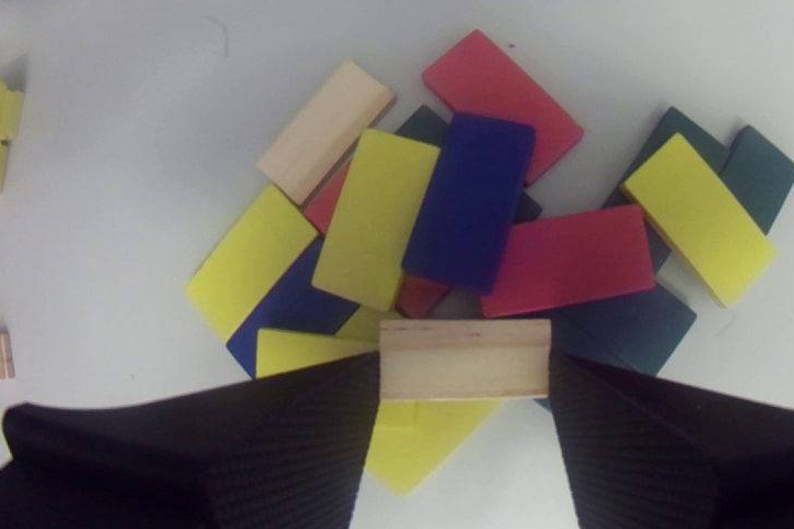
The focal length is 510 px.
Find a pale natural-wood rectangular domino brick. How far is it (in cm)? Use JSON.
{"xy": [351, 100], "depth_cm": 13.2}
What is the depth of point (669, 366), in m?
0.123
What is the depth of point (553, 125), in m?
0.126
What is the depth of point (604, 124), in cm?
13.1
